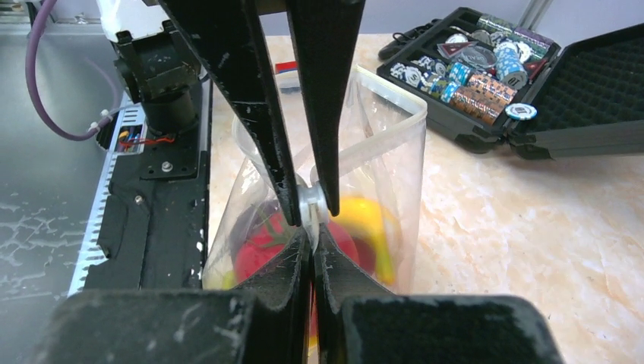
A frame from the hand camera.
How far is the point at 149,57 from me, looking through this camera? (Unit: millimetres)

It's roughly 351 mm from the lens.

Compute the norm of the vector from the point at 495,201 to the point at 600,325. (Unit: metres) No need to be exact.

roughly 0.17 m

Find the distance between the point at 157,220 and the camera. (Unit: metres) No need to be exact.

Close to 0.38 m.

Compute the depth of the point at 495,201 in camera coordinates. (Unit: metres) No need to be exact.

The camera is 0.44 m from the point at 495,201.

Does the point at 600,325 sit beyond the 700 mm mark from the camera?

no

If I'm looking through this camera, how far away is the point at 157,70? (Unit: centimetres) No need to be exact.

36 cm.

